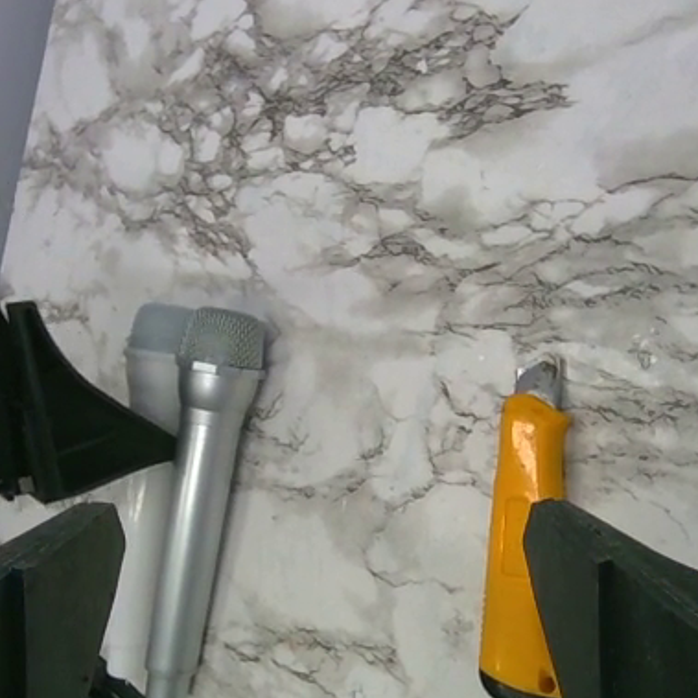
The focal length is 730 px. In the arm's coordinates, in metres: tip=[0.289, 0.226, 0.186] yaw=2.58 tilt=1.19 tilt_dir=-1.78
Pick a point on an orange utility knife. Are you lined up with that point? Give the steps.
Orange utility knife: pixel (520, 678)
Spot straight below the gripper: (630, 534)
Error right in the picture ≈ -0.037 m
Error up in the picture ≈ -0.053 m
Picture right, in the arm's axes = (cos(yaw), sin(yaw)) = (cos(2.58), sin(2.58)) = (-0.846, 0.533)
Picture up, in the arm's axes = (-sin(yaw), cos(yaw)) = (-0.533, -0.846)
Move = error right · picture right + error up · picture up = -0.037 · (-0.846, 0.533) + (-0.053) · (-0.533, -0.846) = (0.060, 0.025) m
Goal = tip + move = (0.289, 0.226) + (0.060, 0.025) = (0.349, 0.251) m
Distance to move = √(0.060² + 0.025²) = 0.065 m
Lined up (within 0.02 m)? 0.065 ≥ 0.02, so no
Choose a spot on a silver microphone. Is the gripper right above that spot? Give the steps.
Silver microphone: pixel (221, 354)
Spot straight below the gripper: (630, 534)
Error right in the picture ≈ -0.194 m
Error up in the picture ≈ 0.101 m
Picture right, in the arm's axes = (cos(yaw), sin(yaw)) = (cos(2.58), sin(2.58)) = (-0.846, 0.533)
Picture up, in the arm's axes = (-sin(yaw), cos(yaw)) = (-0.533, -0.846)
Move = error right · picture right + error up · picture up = -0.194 · (-0.846, 0.533) + 0.101 · (-0.533, -0.846) = (0.110, -0.189) m
Goal = tip + move = (0.289, 0.226) + (0.110, -0.189) = (0.399, 0.037) m
Distance to move = √(0.110² + (-0.189)²) = 0.219 m
Lined up (within 0.02 m)? 0.219 ≥ 0.02, so no
